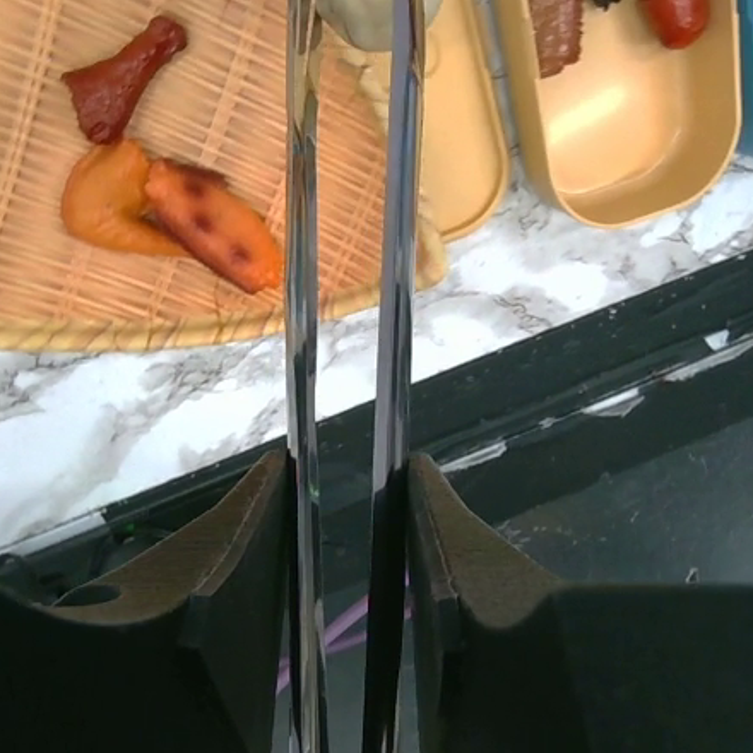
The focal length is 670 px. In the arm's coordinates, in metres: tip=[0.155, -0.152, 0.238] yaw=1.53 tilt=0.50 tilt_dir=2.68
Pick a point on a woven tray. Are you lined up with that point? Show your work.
Woven tray: pixel (23, 286)
Where the gripper would land: (350, 466)
Error right in the image ≈ -0.118 m
Error up in the image ≈ -0.007 m, after correcting for the viewing angle (in raw pixels, the point is above the landing spot)
Image right, in the arm's axes = (cos(yaw), sin(yaw)) = (cos(1.53), sin(1.53)) = (0.041, 0.999)
Image up, in the arm's axes = (-sin(yaw), cos(yaw)) = (-0.999, 0.041)
Move = error right × image right + error up × image up = -0.118 × (0.041, 0.999) + (-0.007) × (-0.999, 0.041) = (0.002, -0.118) m
Goal = tip + move = (0.155, -0.152) + (0.002, -0.118) = (0.157, -0.270) m
Distance to move = √(0.002² + (-0.118)²) = 0.118 m
Lined up (within 0.02 m)? 0.118 ≥ 0.02, so no
